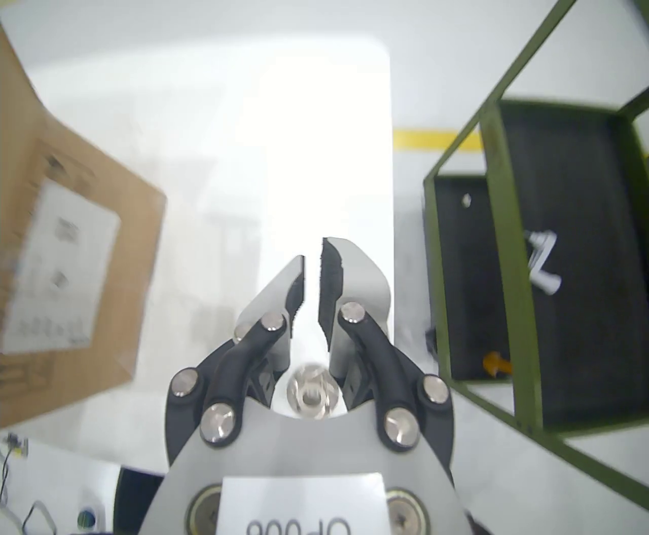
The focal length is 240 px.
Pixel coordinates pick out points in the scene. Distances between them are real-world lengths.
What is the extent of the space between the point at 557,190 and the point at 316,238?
54.7 cm

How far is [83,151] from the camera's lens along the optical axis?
20.4 cm

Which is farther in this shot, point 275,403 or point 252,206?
point 252,206

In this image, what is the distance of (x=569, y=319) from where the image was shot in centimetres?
43.2

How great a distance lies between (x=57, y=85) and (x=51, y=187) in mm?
367

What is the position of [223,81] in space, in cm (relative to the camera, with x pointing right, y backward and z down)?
(-12.9, -33.6, -25.9)

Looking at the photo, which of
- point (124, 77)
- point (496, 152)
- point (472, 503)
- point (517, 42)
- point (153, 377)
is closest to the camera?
point (153, 377)

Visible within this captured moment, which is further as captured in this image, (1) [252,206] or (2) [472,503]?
(2) [472,503]

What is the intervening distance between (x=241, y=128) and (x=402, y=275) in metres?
0.752

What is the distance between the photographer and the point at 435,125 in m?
0.970

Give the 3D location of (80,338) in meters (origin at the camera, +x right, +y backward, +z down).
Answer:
(-0.216, -0.216, 0.071)

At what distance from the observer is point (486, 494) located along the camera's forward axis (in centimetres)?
77.2

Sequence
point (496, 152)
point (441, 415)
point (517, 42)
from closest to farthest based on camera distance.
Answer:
point (441, 415) < point (496, 152) < point (517, 42)

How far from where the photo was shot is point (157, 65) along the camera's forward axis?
1.146ft

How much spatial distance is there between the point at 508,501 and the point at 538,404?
2.615 ft

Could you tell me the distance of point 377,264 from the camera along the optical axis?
0.924ft

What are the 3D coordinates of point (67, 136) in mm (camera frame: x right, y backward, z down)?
(-205, -187, -105)

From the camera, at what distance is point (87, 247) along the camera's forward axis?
0.718 feet

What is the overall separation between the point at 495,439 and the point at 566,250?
2.526ft

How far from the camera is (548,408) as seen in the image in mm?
407

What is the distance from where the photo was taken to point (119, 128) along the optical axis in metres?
0.335

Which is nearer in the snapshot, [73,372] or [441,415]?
[441,415]

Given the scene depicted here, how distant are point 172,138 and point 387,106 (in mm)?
294
